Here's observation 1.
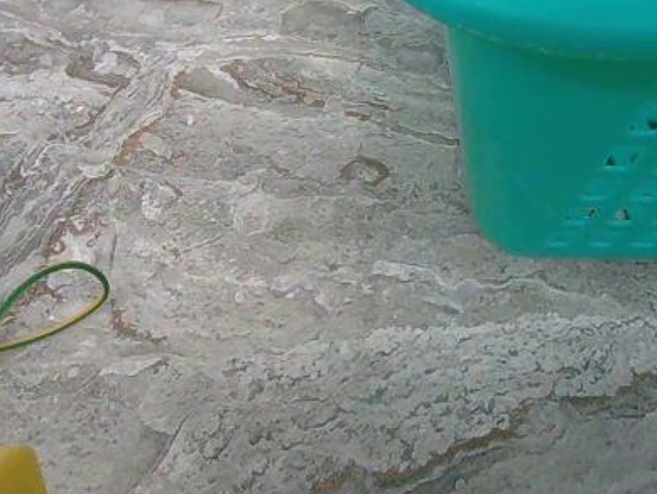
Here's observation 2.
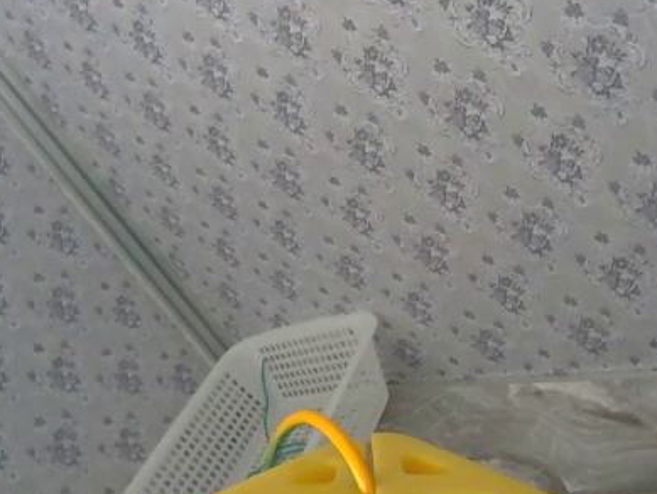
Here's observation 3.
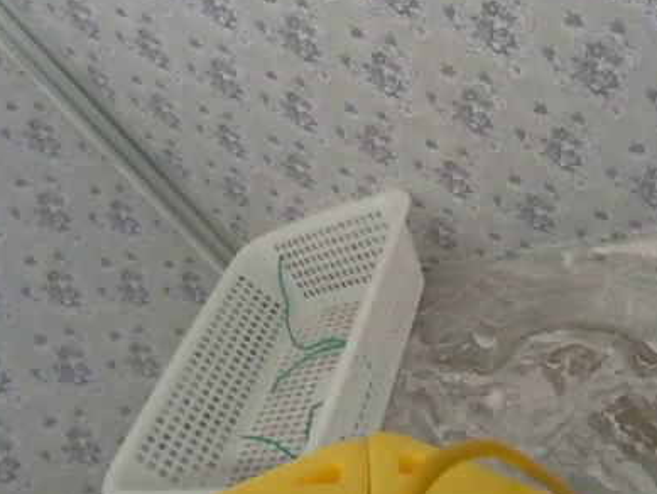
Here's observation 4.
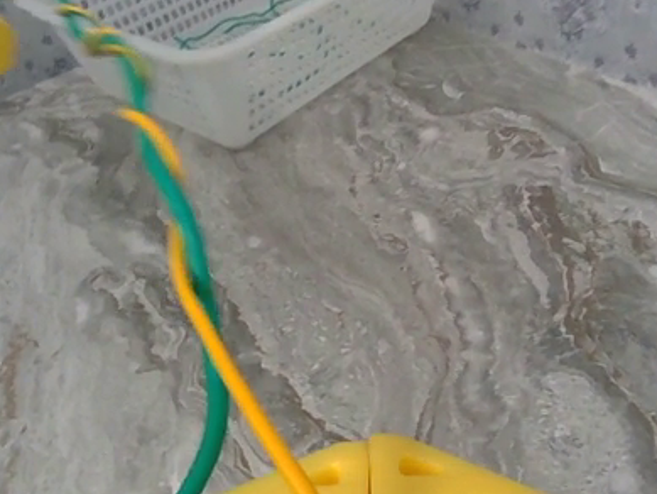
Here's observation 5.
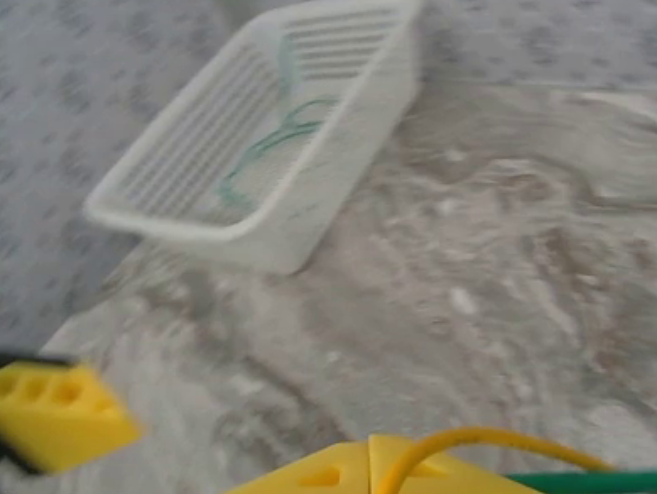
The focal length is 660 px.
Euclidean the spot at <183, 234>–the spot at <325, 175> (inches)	5.4
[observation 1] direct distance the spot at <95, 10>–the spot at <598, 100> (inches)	8.2
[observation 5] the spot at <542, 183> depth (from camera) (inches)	21.9
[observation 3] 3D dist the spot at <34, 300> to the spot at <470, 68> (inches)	20.3
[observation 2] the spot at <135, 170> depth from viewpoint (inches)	33.0
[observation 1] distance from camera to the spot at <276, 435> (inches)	6.1
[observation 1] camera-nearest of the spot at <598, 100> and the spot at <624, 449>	spot at <598, 100>
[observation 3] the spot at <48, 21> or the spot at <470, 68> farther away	spot at <48, 21>
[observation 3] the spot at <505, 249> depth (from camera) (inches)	27.3
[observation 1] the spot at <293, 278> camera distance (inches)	7.1
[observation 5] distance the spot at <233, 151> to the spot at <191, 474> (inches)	15.7
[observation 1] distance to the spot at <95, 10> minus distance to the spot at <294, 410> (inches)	3.7
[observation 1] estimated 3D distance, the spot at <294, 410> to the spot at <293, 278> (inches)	1.5
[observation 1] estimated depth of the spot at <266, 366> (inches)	6.5
